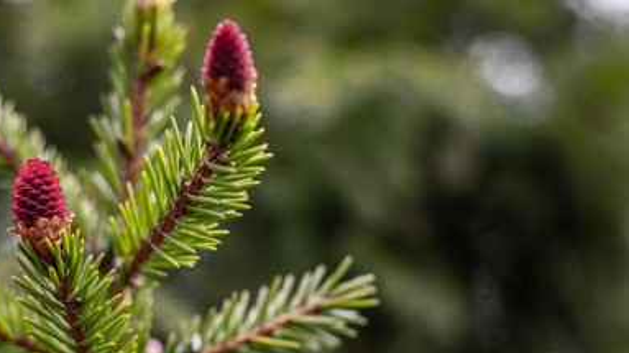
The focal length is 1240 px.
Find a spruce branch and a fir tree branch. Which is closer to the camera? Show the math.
Spruce branch: pixel (197, 169), depth ≈ 34.8 cm
Fir tree branch: pixel (263, 330), depth ≈ 40.6 cm
Depths: 34.8 < 40.6
Answer: spruce branch
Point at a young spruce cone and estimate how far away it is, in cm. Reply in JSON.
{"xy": [38, 206], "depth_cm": 32.6}
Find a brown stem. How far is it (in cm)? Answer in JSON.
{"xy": [232, 343], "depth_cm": 40.3}
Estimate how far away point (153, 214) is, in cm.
36.6
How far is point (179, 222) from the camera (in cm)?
36.0
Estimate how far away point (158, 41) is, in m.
0.424
